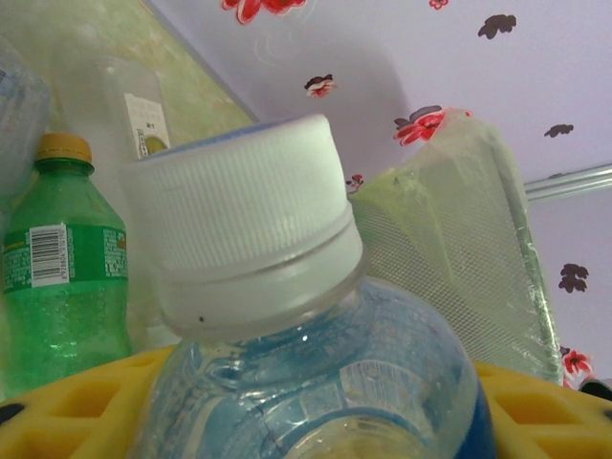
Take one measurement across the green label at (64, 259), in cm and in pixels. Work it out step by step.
True size ≈ 3.1 cm
Endpoints: (60, 225), (67, 283)
Size in pixels = √((67 − 60)² + (283 − 225)²) = 58 px
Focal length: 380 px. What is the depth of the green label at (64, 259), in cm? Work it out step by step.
Depth = focal length × true size ÷ size in pixels = 380 × 3.1 ÷ 58 = 20.3 cm
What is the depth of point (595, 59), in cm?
49.8
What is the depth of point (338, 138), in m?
0.625
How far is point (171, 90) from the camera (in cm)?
38.4
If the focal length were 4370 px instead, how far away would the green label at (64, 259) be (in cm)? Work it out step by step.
Depth = focal length × true size ÷ size in pixels = 4370 × 3.1 ÷ 58 = 233.6 cm
